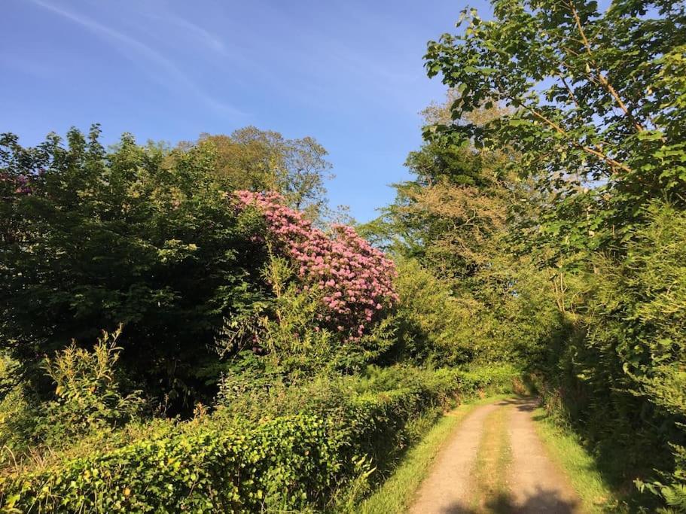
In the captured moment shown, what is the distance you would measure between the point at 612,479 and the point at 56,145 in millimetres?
12773

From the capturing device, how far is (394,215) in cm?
3347

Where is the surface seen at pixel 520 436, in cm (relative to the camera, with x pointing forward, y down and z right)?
(1078, 448, 444)

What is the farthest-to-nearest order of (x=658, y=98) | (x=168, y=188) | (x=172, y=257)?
(x=168, y=188)
(x=172, y=257)
(x=658, y=98)

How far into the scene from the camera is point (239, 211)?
12.4m

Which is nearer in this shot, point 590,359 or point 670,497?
point 670,497

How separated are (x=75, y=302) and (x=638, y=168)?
379 inches

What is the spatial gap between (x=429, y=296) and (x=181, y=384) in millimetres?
12406

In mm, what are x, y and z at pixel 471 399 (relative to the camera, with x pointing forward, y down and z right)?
(19359, 6386, 5744)

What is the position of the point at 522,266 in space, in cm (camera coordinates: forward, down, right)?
(2367, 54, 983)

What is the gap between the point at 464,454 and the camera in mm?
9133

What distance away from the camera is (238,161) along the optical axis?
30.7m

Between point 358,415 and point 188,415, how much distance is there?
5.33m

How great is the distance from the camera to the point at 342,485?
20.2ft

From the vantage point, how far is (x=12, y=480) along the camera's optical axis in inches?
120

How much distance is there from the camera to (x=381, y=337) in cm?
1422

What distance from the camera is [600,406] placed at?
788cm

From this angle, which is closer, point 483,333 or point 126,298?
point 126,298

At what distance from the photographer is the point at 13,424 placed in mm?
6500

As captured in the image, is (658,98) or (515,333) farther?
(515,333)

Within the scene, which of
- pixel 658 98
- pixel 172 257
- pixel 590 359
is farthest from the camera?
pixel 172 257

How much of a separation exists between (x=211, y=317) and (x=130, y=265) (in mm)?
2343

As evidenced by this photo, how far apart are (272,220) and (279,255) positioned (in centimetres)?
101
